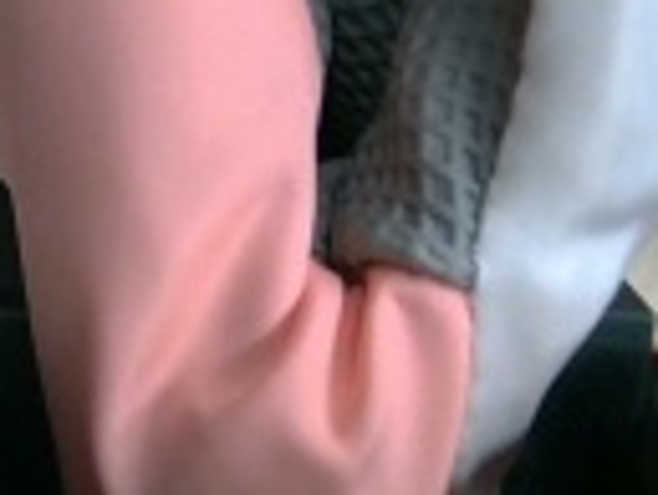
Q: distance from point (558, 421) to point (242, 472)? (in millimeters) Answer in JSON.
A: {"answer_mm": 24}
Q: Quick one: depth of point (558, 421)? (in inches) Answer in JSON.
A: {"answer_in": 3.2}
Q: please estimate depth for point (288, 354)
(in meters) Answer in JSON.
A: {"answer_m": 0.071}
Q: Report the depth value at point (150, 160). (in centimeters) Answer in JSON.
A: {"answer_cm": 6.7}
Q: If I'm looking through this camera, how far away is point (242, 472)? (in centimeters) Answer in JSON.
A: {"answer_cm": 7.2}
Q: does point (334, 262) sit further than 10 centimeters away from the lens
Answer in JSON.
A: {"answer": false}
